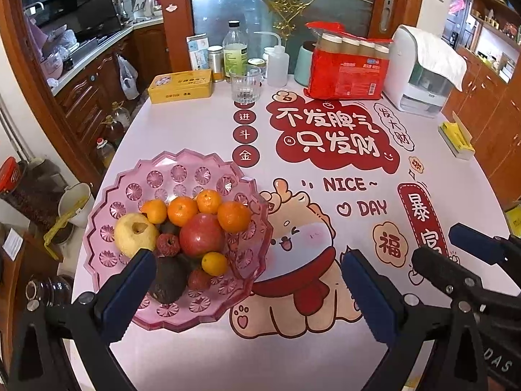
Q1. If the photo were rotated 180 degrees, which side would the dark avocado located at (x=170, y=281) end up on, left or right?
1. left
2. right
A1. 2

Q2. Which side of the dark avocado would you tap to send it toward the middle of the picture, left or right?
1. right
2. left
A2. 2

